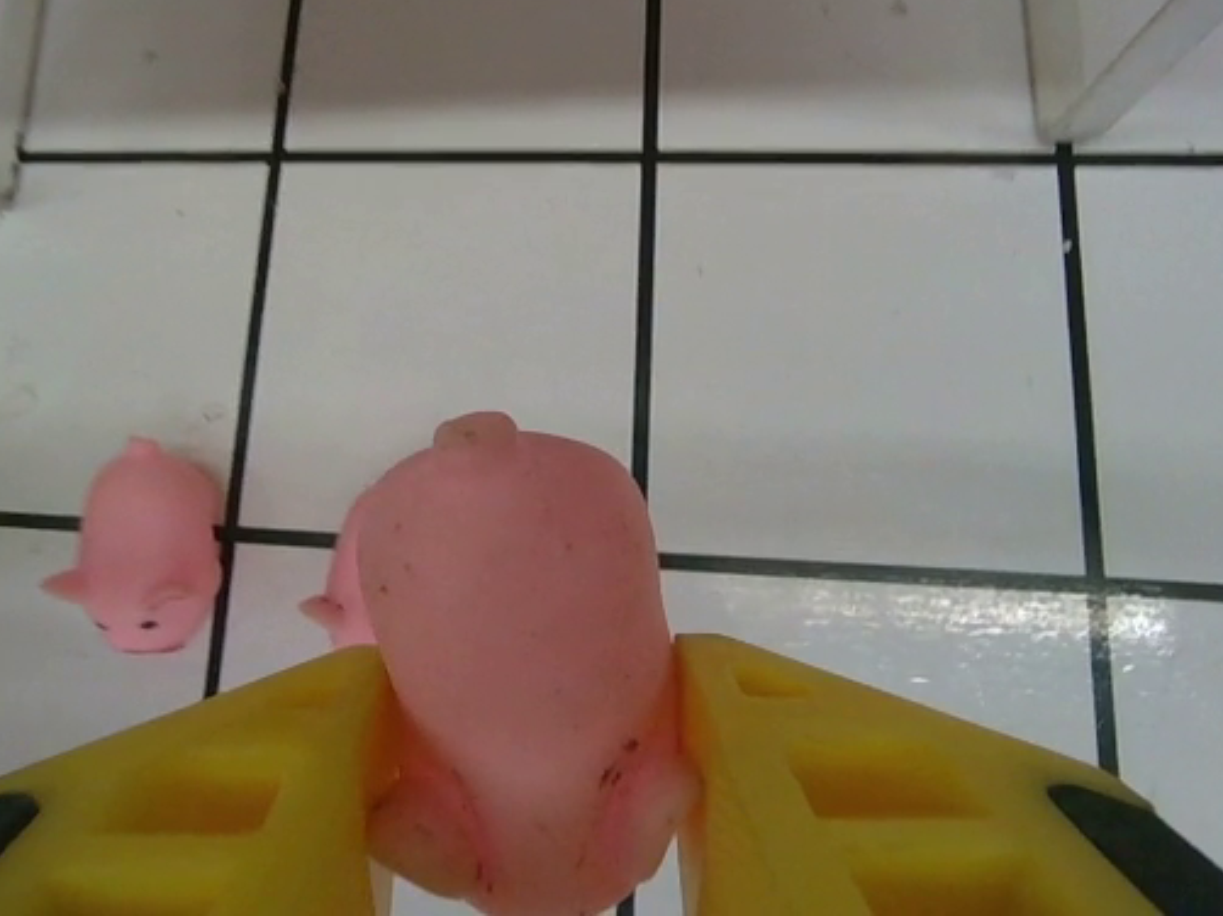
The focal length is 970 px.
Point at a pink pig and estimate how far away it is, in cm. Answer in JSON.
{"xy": [517, 649], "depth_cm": 7.9}
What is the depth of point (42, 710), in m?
0.23
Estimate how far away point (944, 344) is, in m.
0.23
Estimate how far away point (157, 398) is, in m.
0.25
